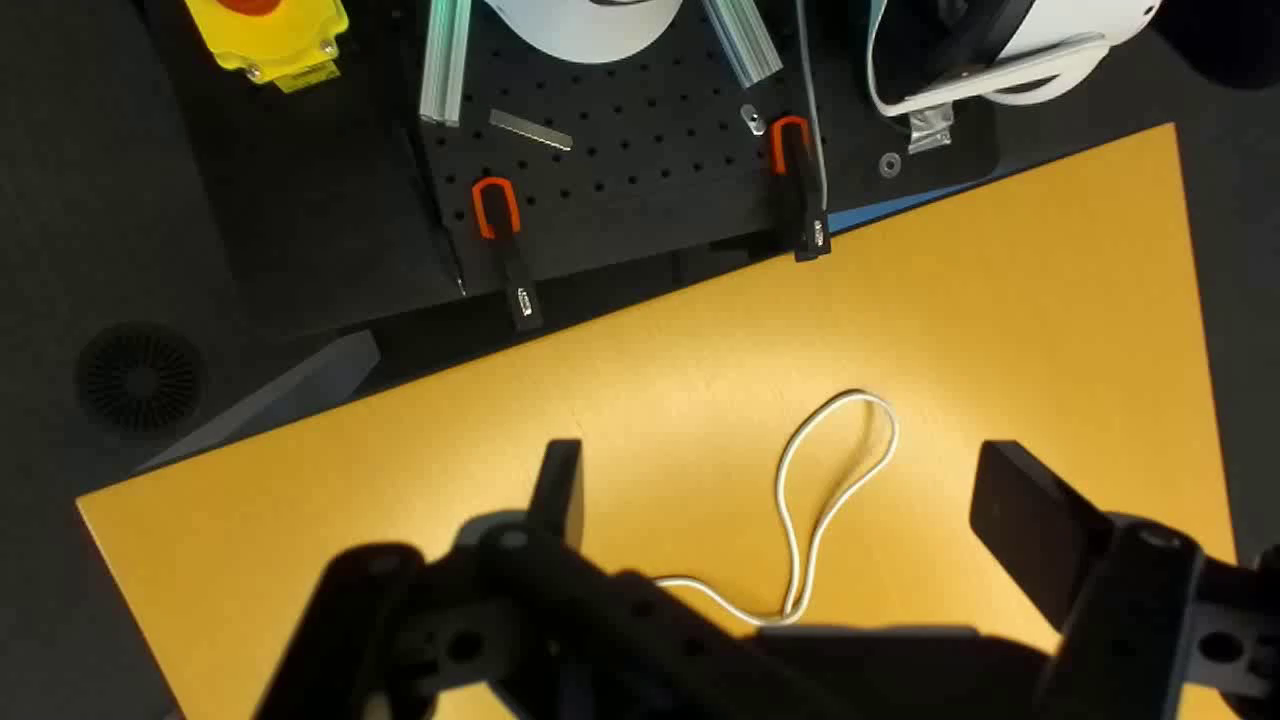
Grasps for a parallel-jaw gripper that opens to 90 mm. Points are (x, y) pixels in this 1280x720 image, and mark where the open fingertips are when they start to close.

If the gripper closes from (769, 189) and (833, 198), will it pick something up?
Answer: Yes

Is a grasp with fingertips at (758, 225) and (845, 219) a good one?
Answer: Yes

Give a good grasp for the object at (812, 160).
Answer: [[773, 189], [833, 187]]

